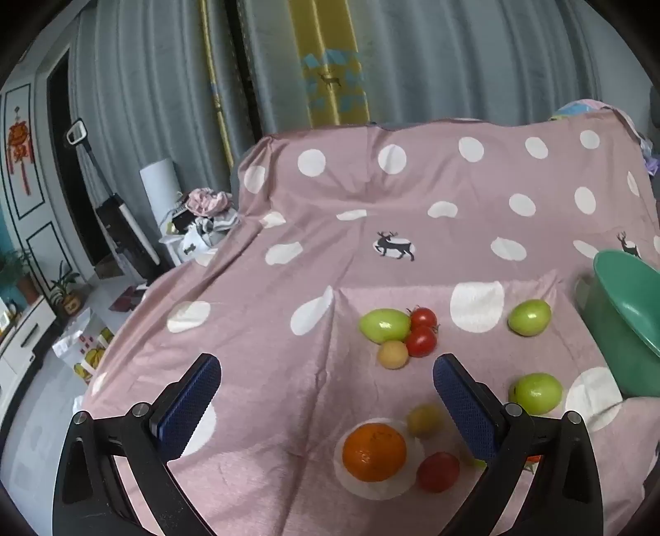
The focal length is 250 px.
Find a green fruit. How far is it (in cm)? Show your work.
Pixel: (385, 324)
Edge pixels: (358, 329), (410, 322)
Apparent span = √((410 − 358)² + (329 − 322)²) = 52 px
True span ≈ 5.1 cm
Depth = focal length × true span / apparent span = 250 × 5.1 / 52 = 24.5 cm
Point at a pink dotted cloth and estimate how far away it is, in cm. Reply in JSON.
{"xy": [289, 231], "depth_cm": 49.8}
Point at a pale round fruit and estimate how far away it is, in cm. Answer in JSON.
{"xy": [393, 354], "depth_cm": 21.1}
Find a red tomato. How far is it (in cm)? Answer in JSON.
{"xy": [438, 471], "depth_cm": 11.7}
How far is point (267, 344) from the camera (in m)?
0.269
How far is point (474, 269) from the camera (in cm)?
31.3
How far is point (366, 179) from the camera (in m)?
0.541
